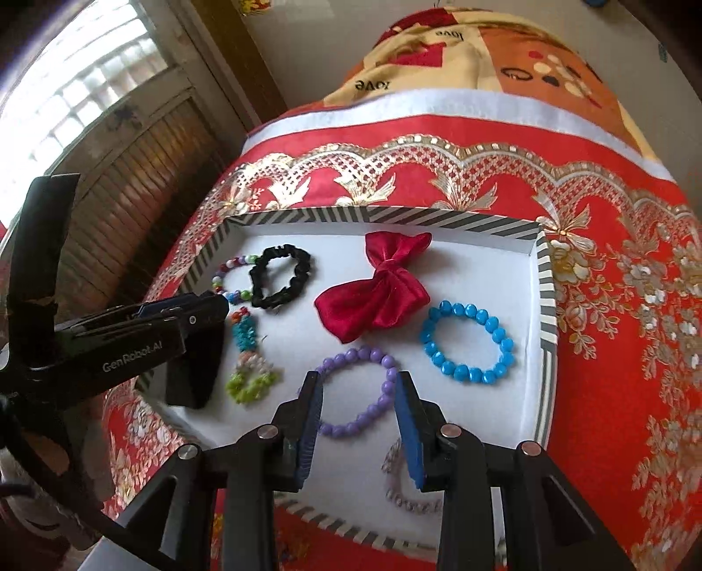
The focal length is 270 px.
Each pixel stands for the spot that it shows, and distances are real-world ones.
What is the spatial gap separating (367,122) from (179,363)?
348mm

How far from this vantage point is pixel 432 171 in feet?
0.805

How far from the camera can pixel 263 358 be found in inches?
8.35

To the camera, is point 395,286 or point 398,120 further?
point 398,120

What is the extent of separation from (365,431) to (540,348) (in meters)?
0.125

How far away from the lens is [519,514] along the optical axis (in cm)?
4.6

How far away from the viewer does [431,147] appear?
24.6 centimetres

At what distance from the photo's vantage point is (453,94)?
233 millimetres

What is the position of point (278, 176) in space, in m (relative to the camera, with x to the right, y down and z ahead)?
(-0.102, -0.185, 0.329)

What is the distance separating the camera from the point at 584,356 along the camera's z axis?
0.140 meters

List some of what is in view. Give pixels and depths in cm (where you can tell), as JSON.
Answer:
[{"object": "purple bead bracelet", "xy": [391, 374]}, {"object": "blue bead bracelet", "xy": [500, 334]}, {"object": "red bow", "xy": [373, 299], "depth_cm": 18.5}, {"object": "pale bracelet", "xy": [395, 488]}, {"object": "black scrunchie", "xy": [303, 264], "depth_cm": 24.1}]

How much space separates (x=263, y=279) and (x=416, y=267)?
0.149 m

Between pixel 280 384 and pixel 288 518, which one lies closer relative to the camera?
pixel 288 518

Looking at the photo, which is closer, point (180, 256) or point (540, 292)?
point (540, 292)

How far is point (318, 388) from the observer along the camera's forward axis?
11.1 centimetres

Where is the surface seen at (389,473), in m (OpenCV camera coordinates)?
(0.022, 0.098, 0.142)

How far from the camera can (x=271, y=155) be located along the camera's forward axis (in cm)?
34.5

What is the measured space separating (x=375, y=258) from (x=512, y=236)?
4.56 inches
